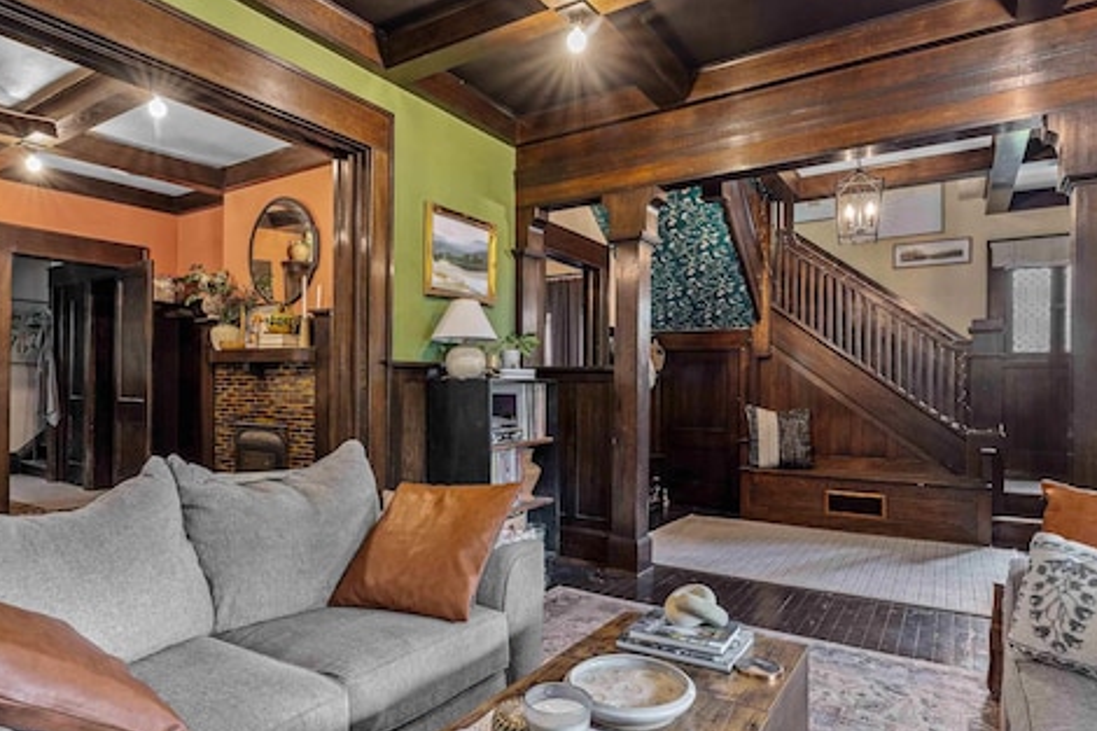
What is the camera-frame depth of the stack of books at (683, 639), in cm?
183.5
